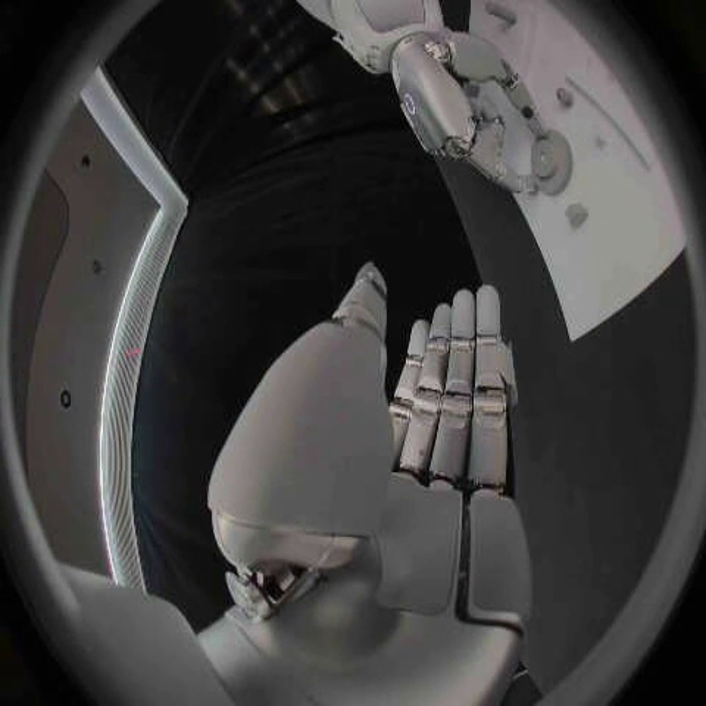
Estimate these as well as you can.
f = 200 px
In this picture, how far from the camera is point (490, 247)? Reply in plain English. Somewhere near 31 cm.
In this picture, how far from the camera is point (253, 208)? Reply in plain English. Somewhere near 97 cm.
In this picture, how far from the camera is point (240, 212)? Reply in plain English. Somewhere near 99 cm.
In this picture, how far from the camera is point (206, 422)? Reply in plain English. Somewhere near 70 cm.
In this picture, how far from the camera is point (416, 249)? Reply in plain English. Somewhere near 73 cm.
